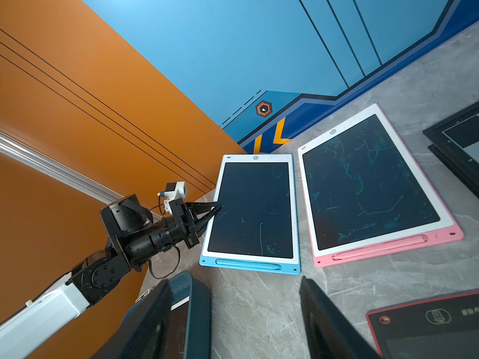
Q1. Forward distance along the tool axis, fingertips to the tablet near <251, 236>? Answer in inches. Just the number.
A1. 10.1

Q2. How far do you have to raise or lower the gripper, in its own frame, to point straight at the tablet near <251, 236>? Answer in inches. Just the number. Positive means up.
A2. -7.9

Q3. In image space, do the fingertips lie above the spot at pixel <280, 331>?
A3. yes

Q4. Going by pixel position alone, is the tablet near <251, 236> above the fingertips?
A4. yes

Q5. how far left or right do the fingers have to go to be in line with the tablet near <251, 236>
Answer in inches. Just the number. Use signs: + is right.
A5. +1.1

